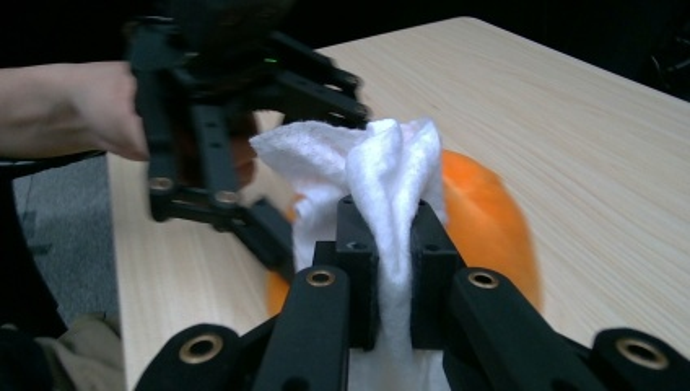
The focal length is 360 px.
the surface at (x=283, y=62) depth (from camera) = 19.2 centimeters
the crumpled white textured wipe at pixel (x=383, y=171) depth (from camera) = 8.8 centimeters
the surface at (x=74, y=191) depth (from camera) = 133.7 centimeters
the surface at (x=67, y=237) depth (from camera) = 117.6 centimeters
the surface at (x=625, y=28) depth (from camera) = 122.9 centimeters
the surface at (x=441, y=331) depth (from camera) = 7.5 centimeters
